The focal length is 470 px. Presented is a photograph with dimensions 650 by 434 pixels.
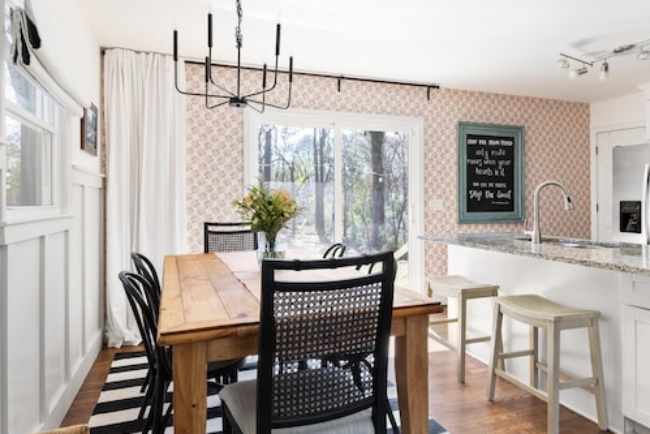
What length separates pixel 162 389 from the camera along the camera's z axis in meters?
2.02

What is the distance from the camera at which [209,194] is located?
4.32 m

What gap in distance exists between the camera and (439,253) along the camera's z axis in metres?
5.03

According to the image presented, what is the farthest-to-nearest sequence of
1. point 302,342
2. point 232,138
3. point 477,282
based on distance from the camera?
point 232,138 > point 477,282 > point 302,342

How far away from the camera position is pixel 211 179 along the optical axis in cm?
432

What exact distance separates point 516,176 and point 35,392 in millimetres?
4920

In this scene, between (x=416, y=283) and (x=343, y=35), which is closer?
(x=343, y=35)

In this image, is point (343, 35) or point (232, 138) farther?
point (232, 138)

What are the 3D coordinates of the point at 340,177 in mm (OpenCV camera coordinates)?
(167, -403, 4775)

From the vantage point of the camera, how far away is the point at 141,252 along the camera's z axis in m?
4.01

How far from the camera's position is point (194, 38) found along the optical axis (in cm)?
364

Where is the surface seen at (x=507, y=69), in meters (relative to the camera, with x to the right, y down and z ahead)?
(1.73, -1.40, 4.28)

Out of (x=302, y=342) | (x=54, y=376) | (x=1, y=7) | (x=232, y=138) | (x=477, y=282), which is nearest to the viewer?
(x=302, y=342)

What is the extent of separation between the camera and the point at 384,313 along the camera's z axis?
4.79 ft

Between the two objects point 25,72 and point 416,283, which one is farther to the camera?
point 416,283

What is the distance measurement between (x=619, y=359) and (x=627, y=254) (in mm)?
537

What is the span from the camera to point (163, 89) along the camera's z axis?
4076 millimetres

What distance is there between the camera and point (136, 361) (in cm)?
355

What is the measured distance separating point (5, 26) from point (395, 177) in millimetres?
3739

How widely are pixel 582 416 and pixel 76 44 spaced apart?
3.70 meters

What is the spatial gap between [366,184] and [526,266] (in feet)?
7.51

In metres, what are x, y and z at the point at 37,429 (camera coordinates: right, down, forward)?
(-1.28, 0.94, 2.19)

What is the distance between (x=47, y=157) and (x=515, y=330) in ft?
9.84
